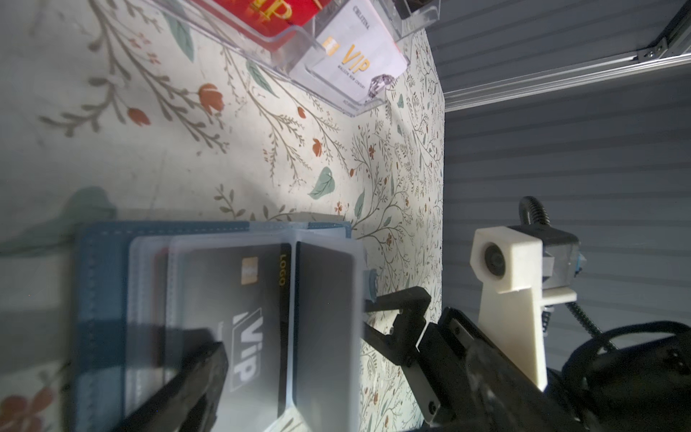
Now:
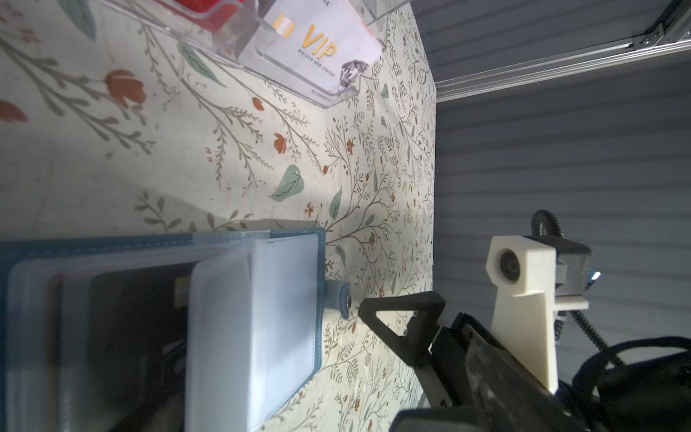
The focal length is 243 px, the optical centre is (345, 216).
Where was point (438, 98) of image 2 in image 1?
[447, 108]
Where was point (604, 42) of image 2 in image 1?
[609, 55]
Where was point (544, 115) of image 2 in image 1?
[551, 125]
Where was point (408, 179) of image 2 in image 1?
[420, 184]
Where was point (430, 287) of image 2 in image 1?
[439, 292]
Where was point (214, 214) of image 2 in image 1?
[268, 207]
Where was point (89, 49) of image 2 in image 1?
[189, 68]
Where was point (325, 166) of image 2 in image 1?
[351, 169]
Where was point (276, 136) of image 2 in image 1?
[314, 141]
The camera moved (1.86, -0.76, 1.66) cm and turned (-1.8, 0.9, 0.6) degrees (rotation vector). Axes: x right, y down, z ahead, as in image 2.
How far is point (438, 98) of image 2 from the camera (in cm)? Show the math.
Same point in image 1: (447, 108)
Lens distortion: small, but non-square pixels can throw off triangulation
Depth by eye ≈ 71.9 cm
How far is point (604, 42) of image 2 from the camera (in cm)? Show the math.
Same point in image 1: (609, 55)
Lens distortion: small, but non-square pixels can throw off triangulation
Depth by eye ≈ 52.8 cm
